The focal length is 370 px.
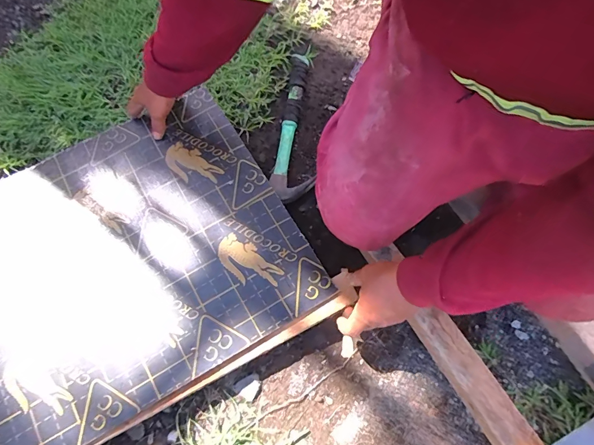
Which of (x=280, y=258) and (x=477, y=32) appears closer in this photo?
(x=477, y=32)

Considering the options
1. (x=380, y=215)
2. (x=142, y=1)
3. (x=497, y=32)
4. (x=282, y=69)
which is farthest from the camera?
(x=142, y=1)

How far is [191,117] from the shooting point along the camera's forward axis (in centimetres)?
65.1

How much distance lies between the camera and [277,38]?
0.790m

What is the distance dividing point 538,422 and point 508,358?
90mm

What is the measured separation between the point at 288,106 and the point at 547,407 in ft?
2.102

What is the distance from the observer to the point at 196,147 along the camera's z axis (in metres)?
0.626

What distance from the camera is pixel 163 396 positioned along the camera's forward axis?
1.575 feet

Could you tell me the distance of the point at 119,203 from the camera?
58.6cm

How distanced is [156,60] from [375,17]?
54.5cm

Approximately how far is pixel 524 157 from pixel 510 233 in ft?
0.455

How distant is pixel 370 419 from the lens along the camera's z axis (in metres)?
0.541

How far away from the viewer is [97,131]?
697mm

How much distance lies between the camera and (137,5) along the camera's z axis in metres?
0.846

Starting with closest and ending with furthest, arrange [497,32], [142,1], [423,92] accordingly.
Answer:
[497,32] < [423,92] < [142,1]

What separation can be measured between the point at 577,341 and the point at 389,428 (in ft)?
0.964

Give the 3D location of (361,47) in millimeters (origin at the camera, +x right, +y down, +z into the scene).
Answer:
(134, -367, 791)

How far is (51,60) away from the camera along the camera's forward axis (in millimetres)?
753

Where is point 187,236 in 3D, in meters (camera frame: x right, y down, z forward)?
(-0.171, 0.022, 0.565)

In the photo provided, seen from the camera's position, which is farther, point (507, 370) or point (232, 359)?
point (507, 370)

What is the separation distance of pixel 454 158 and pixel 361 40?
1.554ft

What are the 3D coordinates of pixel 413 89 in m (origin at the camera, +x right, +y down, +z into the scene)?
(0.131, -0.150, 0.427)
